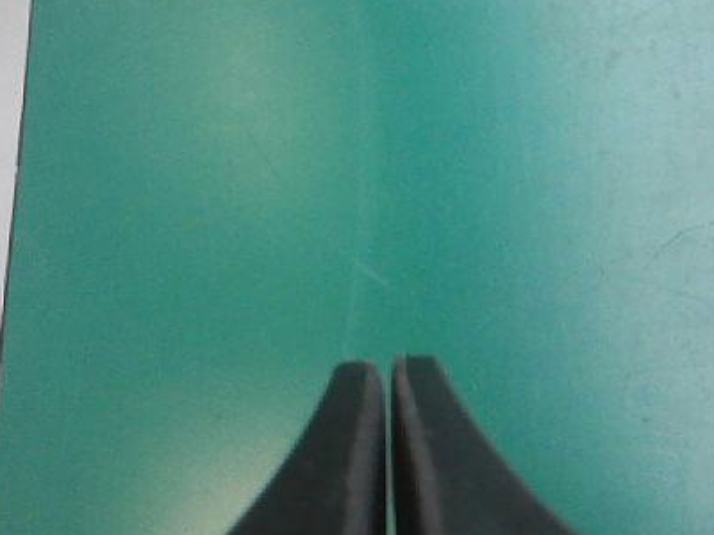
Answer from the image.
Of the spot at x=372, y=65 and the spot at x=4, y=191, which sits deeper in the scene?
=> The spot at x=4, y=191 sits farther back.
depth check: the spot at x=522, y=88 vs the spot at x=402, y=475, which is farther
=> The spot at x=522, y=88 is further.
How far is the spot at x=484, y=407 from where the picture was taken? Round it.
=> Somewhere near 39 cm.
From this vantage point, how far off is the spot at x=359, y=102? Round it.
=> Around 44 cm.
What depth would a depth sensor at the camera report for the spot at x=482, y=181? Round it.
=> I'd say 41 cm.
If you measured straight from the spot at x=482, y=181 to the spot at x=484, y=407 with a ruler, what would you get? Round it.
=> About 10 cm apart.
